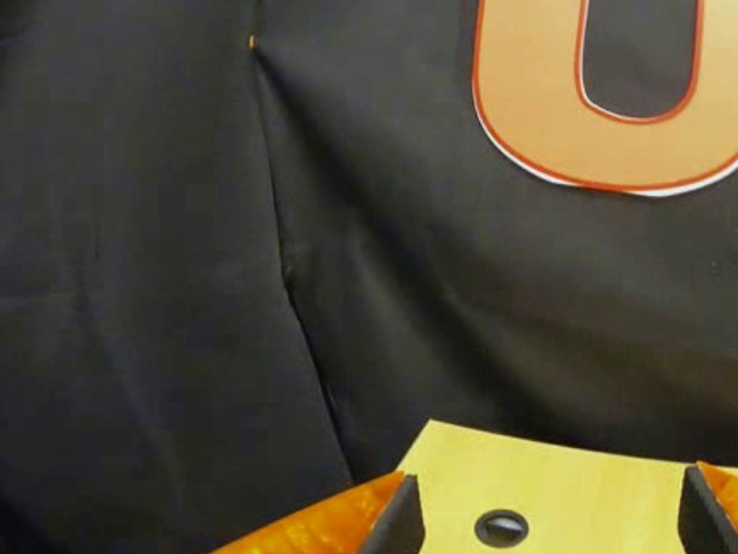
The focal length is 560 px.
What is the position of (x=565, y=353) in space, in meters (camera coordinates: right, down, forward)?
(0.191, 0.089, 0.506)

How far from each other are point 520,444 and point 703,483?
497 millimetres

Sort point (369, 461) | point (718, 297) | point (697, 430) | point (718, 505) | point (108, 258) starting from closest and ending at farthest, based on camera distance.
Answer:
point (718, 505) < point (718, 297) < point (697, 430) < point (108, 258) < point (369, 461)

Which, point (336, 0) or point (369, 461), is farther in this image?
point (369, 461)

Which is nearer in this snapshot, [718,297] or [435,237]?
[718,297]

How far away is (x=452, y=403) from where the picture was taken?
0.670m

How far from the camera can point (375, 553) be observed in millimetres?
110

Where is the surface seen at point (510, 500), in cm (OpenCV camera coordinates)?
(12.9, 26.5, 50.6)

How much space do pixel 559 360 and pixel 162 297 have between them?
18.87 inches

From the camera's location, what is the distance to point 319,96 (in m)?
0.566

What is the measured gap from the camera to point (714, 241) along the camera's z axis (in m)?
0.364

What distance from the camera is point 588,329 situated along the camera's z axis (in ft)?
1.544

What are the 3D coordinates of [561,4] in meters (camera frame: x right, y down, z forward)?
(0.144, -0.264, 0.383)

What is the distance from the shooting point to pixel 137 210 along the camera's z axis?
603 mm

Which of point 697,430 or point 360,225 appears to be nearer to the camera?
point 697,430

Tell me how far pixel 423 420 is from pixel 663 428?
330 millimetres

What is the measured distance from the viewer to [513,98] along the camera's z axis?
0.433 meters

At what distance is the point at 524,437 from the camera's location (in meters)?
0.622

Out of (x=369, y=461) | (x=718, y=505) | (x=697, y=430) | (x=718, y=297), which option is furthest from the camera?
(x=369, y=461)

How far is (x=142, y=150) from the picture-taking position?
0.582m

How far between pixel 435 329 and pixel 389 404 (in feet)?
0.637

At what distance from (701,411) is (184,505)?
748mm

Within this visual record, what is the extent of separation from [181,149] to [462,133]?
0.340 m
